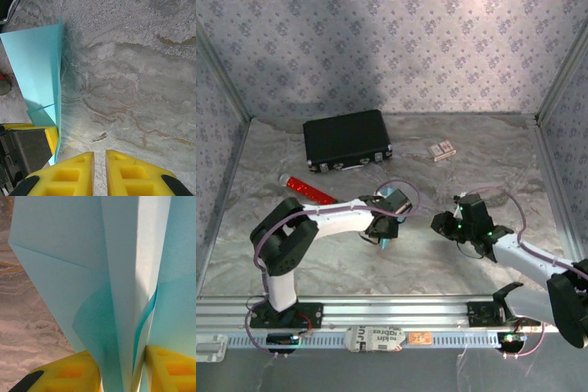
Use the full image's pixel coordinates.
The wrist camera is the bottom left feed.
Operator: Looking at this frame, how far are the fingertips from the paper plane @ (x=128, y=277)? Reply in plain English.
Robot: The paper plane @ (x=128, y=277) sits 1.9 in from the gripper's fingertips.
